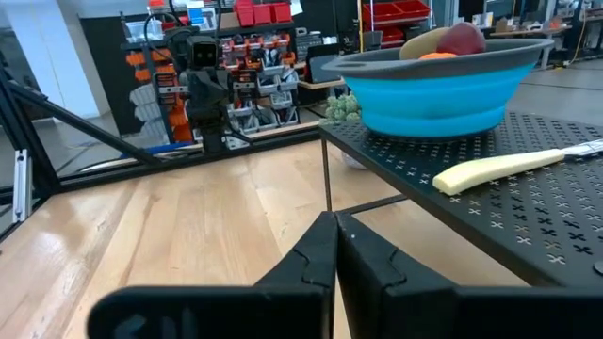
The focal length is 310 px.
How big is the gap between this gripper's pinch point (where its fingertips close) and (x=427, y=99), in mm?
201

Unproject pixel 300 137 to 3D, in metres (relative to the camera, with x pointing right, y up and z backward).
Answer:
(-0.006, 0.070, -0.647)

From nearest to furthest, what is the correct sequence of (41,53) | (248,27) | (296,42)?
(248,27) → (296,42) → (41,53)

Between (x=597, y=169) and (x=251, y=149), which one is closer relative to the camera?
(x=597, y=169)

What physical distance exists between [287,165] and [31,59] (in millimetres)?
4523

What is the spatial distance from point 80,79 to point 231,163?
4.23 m

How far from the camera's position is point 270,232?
0.37m

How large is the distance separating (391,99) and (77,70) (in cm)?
457.4

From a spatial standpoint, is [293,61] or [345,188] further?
[293,61]

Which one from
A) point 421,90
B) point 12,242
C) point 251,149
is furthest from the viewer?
point 251,149

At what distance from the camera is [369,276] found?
64 mm

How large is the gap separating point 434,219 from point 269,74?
84.61 inches

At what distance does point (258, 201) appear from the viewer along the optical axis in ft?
1.46

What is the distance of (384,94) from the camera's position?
28.3 centimetres

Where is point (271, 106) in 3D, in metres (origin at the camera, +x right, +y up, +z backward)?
(-0.242, 0.503, -2.384)

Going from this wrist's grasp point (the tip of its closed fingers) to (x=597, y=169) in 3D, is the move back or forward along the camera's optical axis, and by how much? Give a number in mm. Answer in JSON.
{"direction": "forward", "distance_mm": 90}

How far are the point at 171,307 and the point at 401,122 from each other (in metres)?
0.29

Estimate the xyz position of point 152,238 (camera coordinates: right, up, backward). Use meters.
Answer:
(-0.191, -0.086, -0.382)

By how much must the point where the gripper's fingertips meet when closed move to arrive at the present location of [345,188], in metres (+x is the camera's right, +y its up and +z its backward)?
(0.052, -0.008, -0.341)

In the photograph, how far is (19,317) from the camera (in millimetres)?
289

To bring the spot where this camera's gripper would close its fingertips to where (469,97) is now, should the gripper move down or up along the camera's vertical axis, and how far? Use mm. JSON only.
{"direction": "up", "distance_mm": 82}

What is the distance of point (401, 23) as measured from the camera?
359.8cm

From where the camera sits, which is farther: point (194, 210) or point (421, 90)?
point (194, 210)

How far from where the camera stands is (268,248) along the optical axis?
0.35 m

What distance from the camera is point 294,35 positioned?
2313 millimetres

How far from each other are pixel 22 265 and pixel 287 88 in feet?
7.10

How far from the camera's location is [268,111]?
2.41 meters
